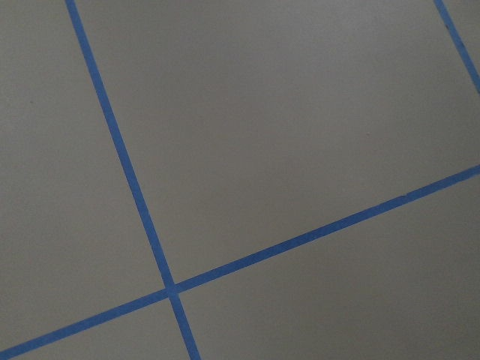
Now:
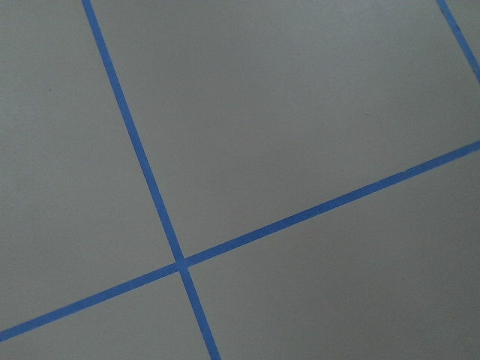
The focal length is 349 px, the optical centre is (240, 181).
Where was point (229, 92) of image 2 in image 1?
[224, 108]
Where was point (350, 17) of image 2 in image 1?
[352, 31]
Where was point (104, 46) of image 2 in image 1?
[91, 56]
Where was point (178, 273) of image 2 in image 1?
[168, 299]
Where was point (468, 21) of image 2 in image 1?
[473, 38]
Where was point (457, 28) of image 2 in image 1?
[462, 45]
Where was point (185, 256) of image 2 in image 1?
[176, 281]
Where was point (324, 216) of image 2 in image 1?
[322, 241]
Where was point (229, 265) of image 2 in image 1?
[222, 291]
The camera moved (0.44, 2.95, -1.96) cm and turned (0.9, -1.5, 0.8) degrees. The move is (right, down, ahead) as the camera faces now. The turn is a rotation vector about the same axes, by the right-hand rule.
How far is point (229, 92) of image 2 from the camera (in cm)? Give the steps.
Match in image 1: (224, 108)
Lens distortion: small
Without the rotation = (224, 108) rotated by (-0.9, 1.5, -0.8) degrees = (232, 114)
Shift in y = 114 − 92 = 22 px
Pixels from centre = 114 − 181 = -67 px
Depth = (focal length × move down − pixels from centre × move ahead) / shift = (349 × 2.95 − (-67) × (-1.96)) / 22 = (1029.55 − 131.32) / 22 = 898.23 / 22 = 40.8 cm
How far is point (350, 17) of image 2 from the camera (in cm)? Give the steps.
Match in image 1: (352, 31)
Lens distortion: small
Without the rotation = (352, 31) rotated by (-0.9, 1.5, -0.8) degrees = (359, 35)
Shift in y = 35 − 17 = 18 px
Pixels from centre = 35 − 181 = -146 px
Depth = (focal length × move down − pixels from centre × move ahead) / shift = (349 × 2.95 − (-146) × (-1.96)) / 18 = (1029.55 − 286.16) / 18 = 743.39 / 18 = 41.3 cm
